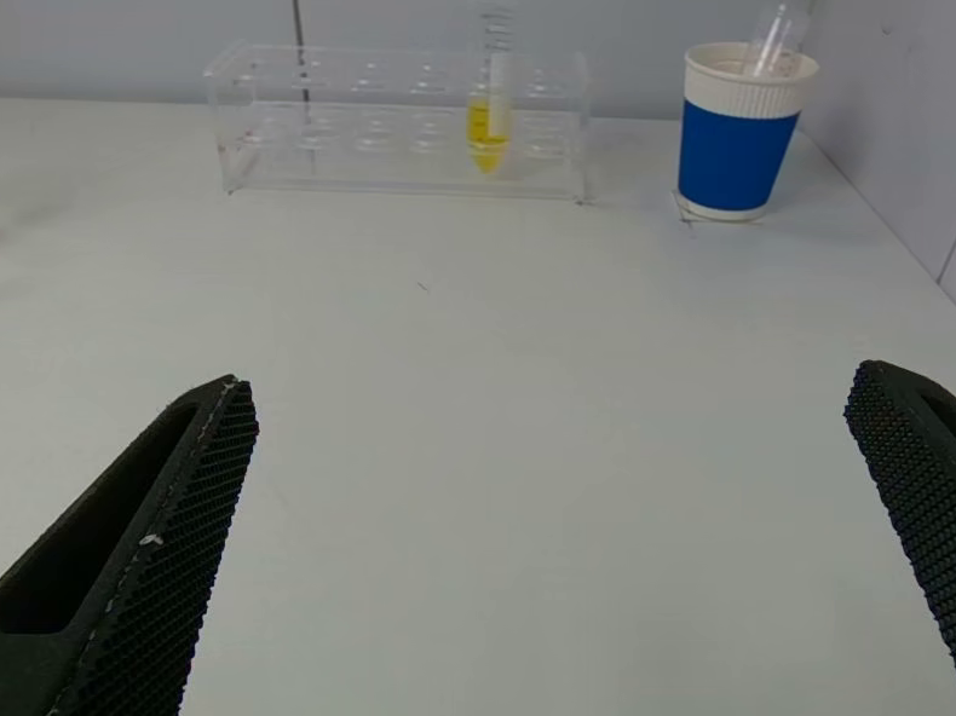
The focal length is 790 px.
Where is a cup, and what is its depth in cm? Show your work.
Position in the image: (741, 105)
Edge pixels: (741, 221), (753, 44)
Size in pixels = √((753 - 741)² + (221 - 44)²) = 177 px
Real size ≈ 10.9 cm
Depth = focal length × real size / size in pixels = 790 × 10.9 / 177 = 48.6 cm
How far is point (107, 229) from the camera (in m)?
0.467
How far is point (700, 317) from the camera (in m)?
0.411
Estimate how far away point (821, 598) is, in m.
0.271
